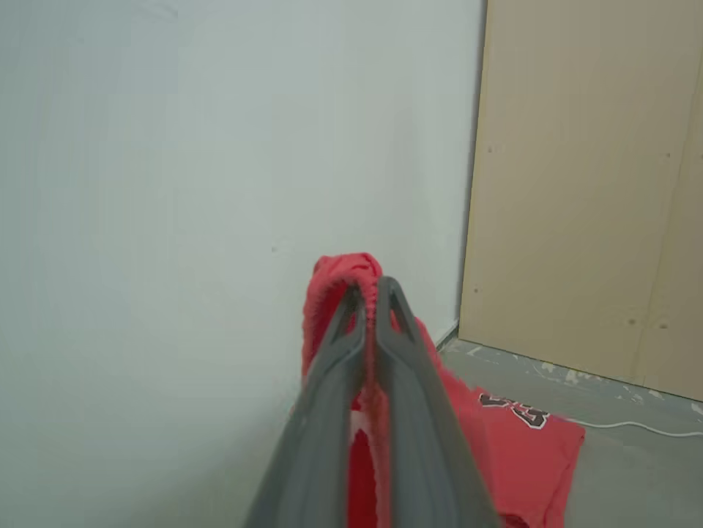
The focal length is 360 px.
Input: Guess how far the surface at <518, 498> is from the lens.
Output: 34.0 centimetres
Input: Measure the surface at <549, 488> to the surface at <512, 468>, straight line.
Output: 4.0 centimetres
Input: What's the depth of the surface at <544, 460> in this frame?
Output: 38.8 centimetres
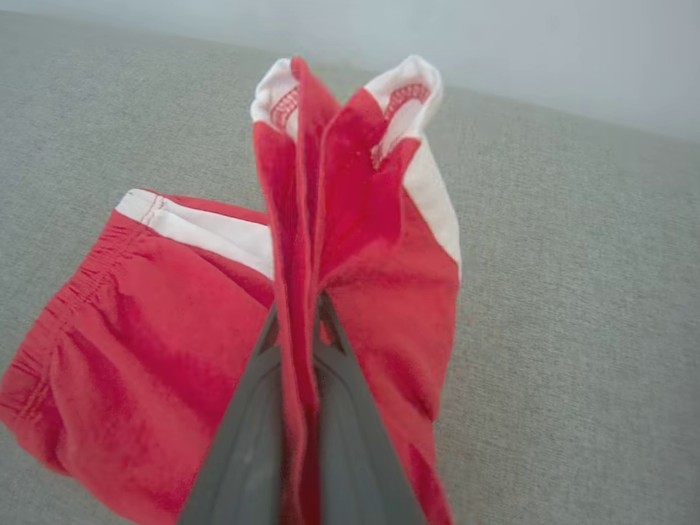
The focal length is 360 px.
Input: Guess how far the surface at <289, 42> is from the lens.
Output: 46.9 centimetres
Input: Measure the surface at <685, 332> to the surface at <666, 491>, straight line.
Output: 9.0 centimetres
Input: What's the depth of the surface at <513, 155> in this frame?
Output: 27.6 centimetres
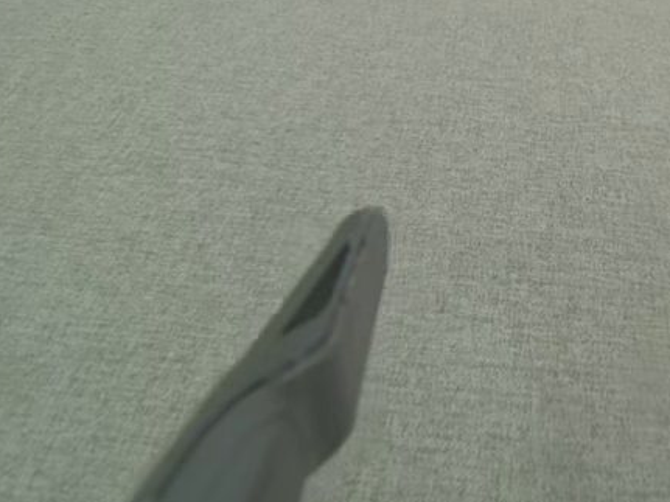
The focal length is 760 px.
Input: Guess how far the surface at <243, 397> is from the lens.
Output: 8.2 centimetres
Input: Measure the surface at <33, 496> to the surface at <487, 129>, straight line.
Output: 16.4 centimetres
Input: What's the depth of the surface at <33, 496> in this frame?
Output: 18.0 centimetres
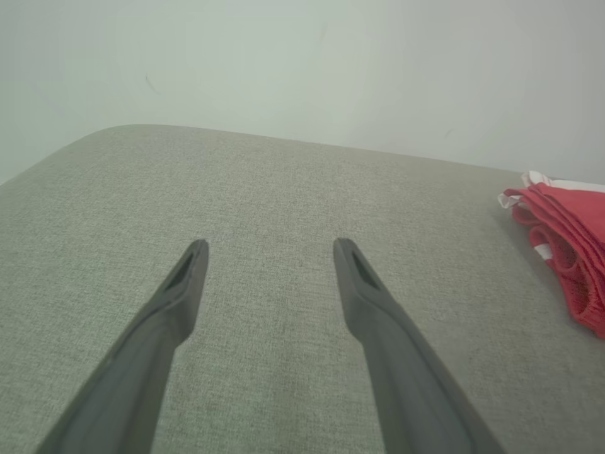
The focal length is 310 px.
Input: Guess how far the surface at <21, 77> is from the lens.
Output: 57.2 centimetres
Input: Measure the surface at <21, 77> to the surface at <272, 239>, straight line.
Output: 72.6 centimetres
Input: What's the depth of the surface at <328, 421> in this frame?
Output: 15.6 centimetres
